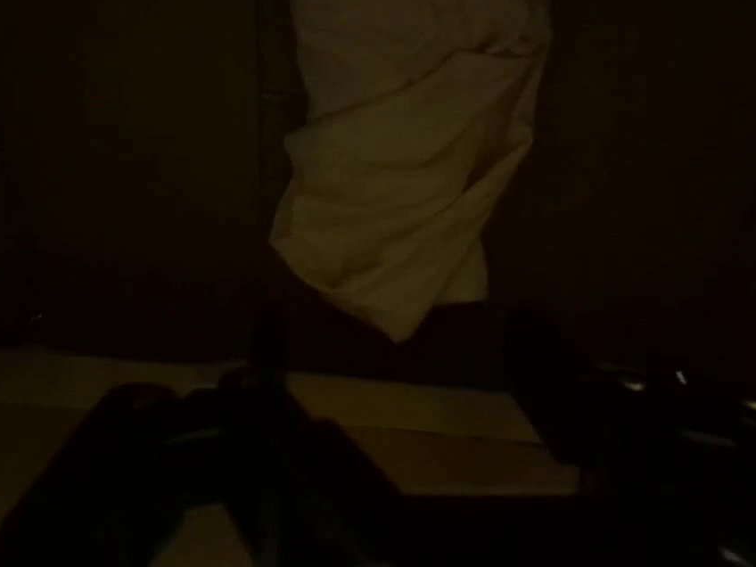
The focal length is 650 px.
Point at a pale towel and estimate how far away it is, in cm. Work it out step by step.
Position in the image: (410, 131)
Edges: (307, 121), (532, 137)
Apparent span = sqrt((532 - 307)^2 + (137 - 121)^2) = 226 px
Physical span ≈ 11.4 cm
Distance = focal length * physical span / apparent span = 650 * 11.4 / 226 = 32.8 cm
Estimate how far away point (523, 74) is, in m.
0.313
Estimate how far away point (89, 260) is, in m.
0.438
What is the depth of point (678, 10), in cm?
31.1
